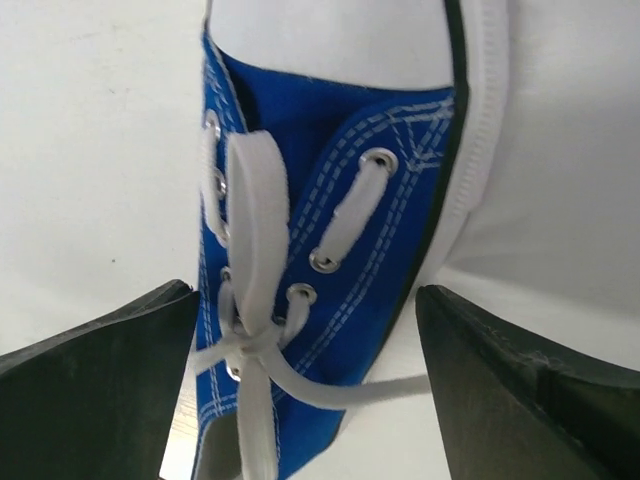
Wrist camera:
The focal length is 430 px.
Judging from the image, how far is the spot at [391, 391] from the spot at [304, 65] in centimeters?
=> 14.1cm.
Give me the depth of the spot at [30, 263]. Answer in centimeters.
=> 32.4cm.
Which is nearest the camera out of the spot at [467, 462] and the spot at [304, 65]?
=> The spot at [467, 462].
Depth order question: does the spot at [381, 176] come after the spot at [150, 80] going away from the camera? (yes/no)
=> No.
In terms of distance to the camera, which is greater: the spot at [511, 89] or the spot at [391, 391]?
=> The spot at [391, 391].
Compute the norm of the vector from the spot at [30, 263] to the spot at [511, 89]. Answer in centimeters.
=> 34.7cm.
